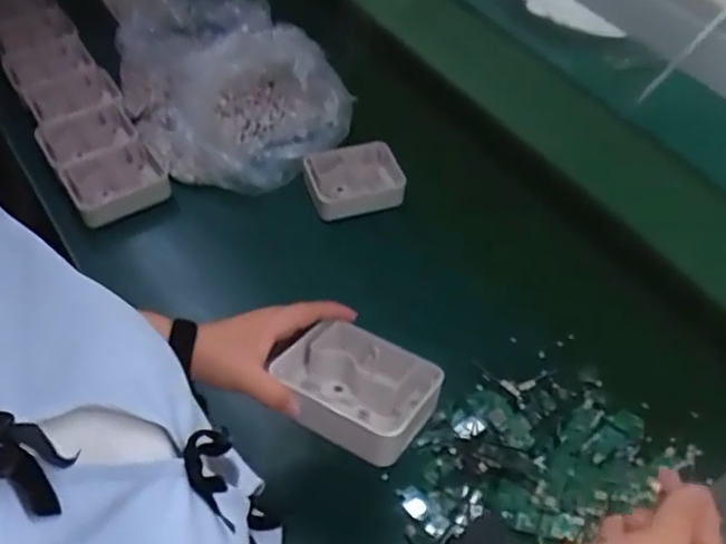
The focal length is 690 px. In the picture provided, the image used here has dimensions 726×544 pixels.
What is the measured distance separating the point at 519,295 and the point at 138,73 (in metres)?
0.68

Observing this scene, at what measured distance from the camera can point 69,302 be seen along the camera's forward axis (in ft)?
1.12

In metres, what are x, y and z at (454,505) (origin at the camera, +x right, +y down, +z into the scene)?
(0.093, 0.239, 0.709)

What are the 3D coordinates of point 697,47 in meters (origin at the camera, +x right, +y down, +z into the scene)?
(0.241, -0.162, 0.500)

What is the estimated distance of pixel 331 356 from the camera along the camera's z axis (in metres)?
0.61

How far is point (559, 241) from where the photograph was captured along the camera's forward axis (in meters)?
0.96

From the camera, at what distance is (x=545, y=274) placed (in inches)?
39.20

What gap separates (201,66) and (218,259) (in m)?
0.30

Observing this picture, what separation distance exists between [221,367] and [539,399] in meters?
0.37

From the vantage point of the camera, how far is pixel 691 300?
0.91 m

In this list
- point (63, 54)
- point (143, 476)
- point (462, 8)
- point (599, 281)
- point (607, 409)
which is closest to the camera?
point (143, 476)

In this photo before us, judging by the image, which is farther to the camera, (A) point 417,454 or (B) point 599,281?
(B) point 599,281

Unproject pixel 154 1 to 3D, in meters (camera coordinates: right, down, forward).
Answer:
(-0.353, -0.458, 1.174)

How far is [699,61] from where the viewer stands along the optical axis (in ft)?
1.69

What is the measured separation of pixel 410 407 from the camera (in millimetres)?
616

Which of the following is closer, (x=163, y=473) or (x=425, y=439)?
(x=163, y=473)

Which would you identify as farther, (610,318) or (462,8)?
(462,8)

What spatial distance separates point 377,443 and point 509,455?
22.3 cm

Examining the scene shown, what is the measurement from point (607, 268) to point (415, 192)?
0.29 m

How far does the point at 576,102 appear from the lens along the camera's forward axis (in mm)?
1133

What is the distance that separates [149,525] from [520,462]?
1.638 ft

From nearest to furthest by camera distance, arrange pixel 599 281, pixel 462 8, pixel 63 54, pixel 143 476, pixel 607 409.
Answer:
1. pixel 143 476
2. pixel 607 409
3. pixel 599 281
4. pixel 63 54
5. pixel 462 8

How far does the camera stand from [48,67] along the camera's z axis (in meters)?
1.11
